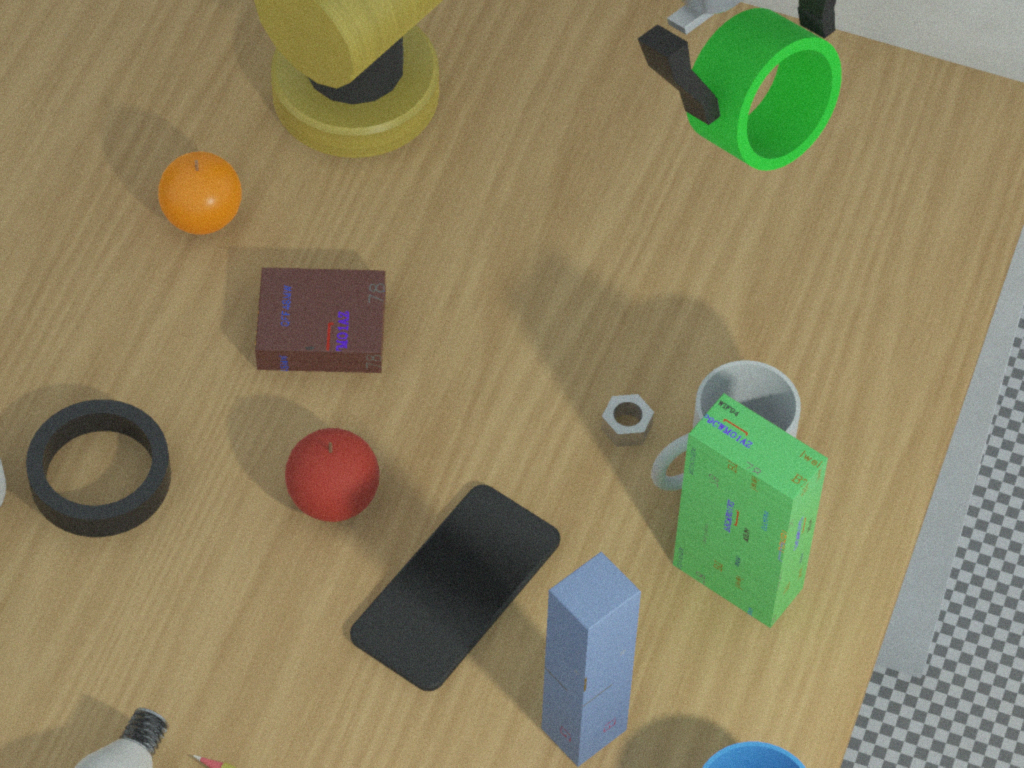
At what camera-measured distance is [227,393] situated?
2162 millimetres

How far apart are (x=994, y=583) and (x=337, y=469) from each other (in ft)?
4.223

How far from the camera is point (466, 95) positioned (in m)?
2.316

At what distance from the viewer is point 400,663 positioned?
80.09 inches

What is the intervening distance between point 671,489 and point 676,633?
0.336 ft

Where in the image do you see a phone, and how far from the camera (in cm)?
[455,587], 206.7 cm

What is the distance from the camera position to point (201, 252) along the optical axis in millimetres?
2230

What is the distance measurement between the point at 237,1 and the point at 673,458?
22.28 inches

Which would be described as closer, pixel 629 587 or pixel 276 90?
pixel 629 587

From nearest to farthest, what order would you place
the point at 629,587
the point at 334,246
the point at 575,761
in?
1. the point at 629,587
2. the point at 575,761
3. the point at 334,246

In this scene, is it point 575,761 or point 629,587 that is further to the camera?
point 575,761

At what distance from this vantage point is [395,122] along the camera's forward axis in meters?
2.258

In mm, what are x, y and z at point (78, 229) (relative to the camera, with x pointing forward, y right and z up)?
(2240, -321, 114)

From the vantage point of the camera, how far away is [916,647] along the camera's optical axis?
3064 millimetres

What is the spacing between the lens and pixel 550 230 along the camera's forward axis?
224.6 cm

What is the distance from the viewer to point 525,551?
2.084m

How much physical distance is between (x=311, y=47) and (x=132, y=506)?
36.7cm

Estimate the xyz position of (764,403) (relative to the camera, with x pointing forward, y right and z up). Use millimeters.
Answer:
(2112, 176, -14)
